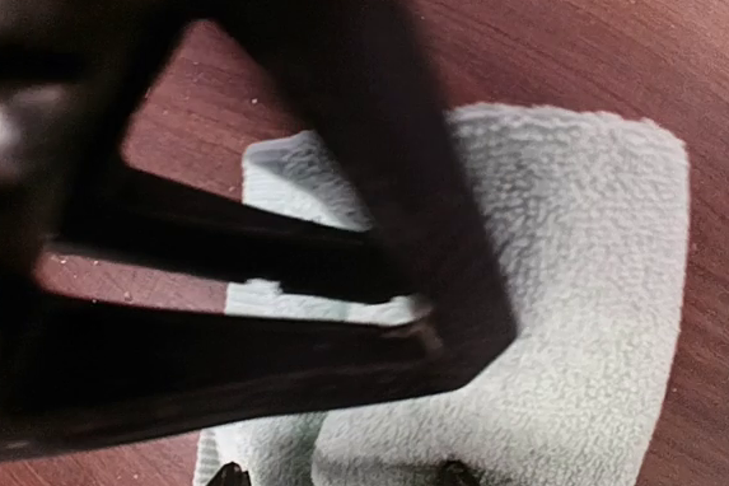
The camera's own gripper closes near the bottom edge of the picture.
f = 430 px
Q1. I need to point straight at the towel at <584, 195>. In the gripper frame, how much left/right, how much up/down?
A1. To line the gripper up with the towel at <584, 195> in its own frame, it should move 51 mm to the right and 66 mm up.

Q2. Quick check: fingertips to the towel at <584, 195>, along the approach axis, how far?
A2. Something like 16 mm.

